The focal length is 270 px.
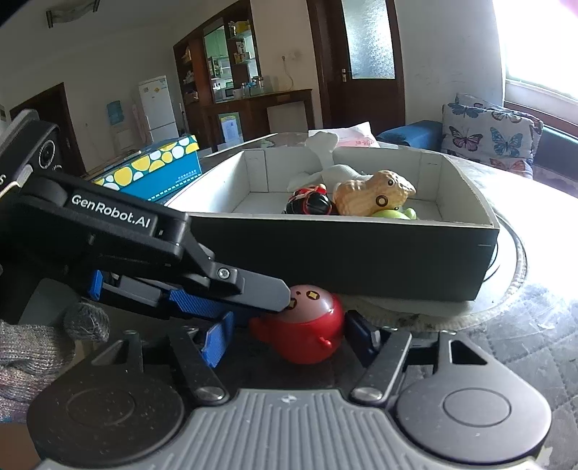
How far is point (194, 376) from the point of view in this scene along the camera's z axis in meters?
0.062

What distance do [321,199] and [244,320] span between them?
0.107 meters

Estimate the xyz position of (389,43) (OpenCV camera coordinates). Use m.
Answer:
(0.877, -1.794, 1.698)

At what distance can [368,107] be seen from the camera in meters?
2.105

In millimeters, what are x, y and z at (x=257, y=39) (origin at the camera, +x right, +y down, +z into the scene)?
(-344, -2300, 2249)

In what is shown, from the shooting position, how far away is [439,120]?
154.4 cm

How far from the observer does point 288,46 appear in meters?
2.091

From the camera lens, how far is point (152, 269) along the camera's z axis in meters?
0.104

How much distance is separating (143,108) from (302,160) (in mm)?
4119

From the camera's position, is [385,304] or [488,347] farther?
[385,304]

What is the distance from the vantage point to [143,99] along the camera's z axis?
312.3cm

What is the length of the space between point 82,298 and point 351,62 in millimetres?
2747

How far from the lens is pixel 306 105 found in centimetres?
233.7

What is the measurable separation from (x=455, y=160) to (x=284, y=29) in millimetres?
2547

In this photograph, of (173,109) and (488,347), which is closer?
(488,347)

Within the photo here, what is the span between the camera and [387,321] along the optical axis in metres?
0.180

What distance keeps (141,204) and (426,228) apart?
15.8cm

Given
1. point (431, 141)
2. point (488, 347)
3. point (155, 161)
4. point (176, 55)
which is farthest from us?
point (176, 55)

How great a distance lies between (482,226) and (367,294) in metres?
0.102

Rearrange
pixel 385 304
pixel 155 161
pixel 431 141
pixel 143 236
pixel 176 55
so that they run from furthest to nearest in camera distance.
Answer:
pixel 176 55
pixel 431 141
pixel 155 161
pixel 385 304
pixel 143 236

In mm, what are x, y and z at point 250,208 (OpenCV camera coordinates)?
(-51, -56, 349)

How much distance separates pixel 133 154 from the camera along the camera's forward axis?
0.429 metres

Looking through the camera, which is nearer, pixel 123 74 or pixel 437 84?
pixel 437 84
